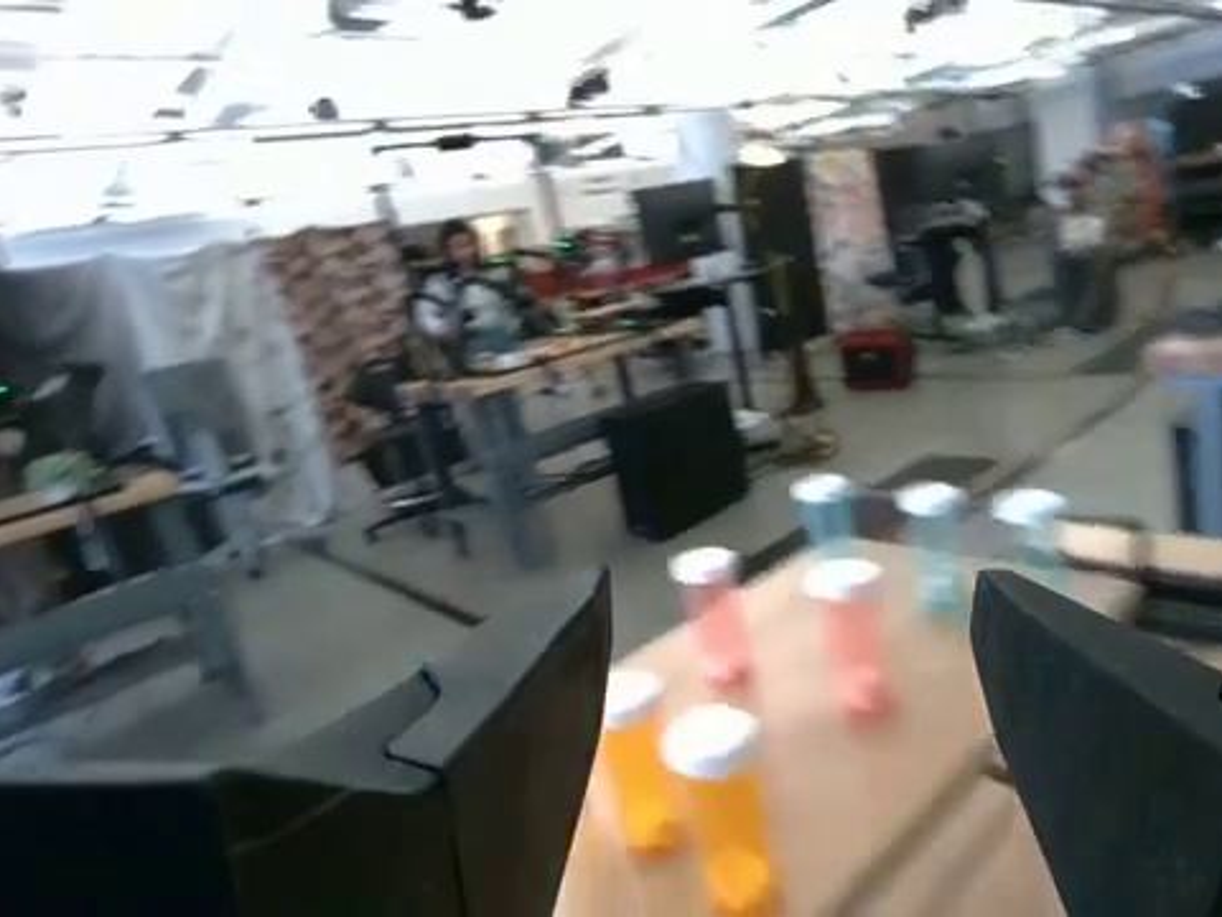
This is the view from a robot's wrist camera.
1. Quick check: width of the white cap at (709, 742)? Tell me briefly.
The white cap at (709, 742) has a width of 2.9 cm.
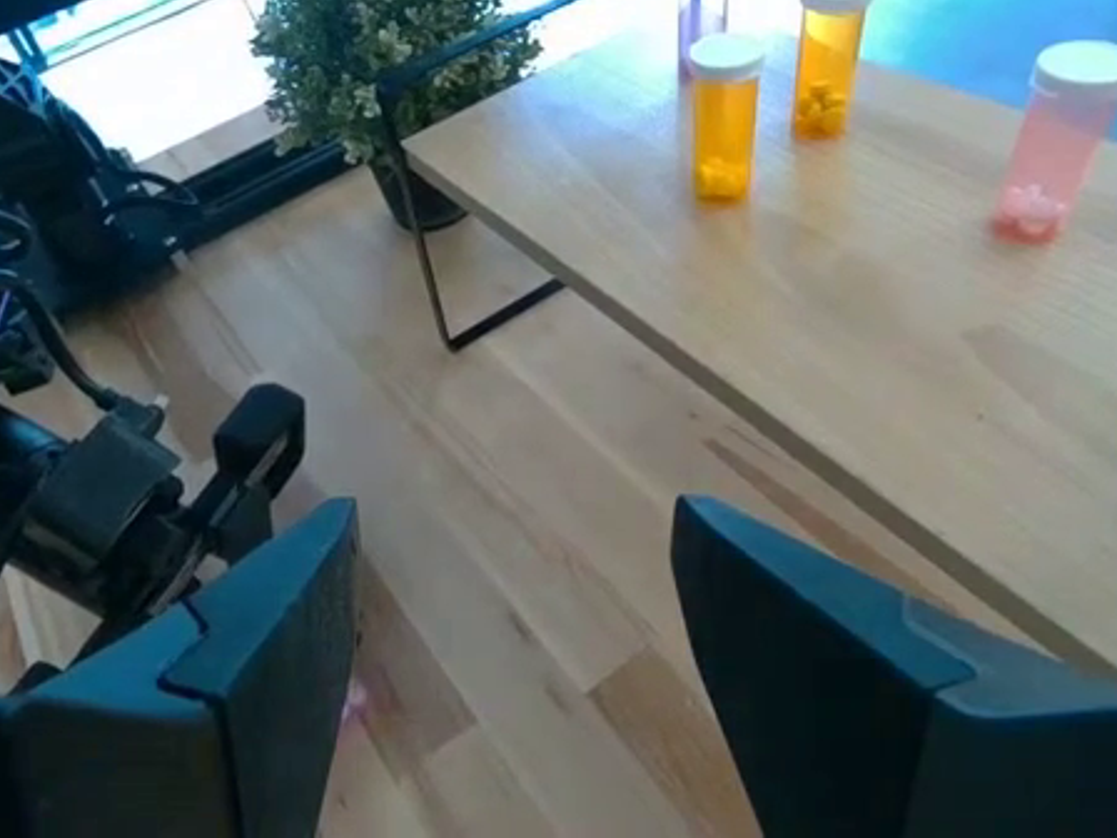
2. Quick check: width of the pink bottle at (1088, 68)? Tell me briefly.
The pink bottle at (1088, 68) has a width of 2.4 cm.
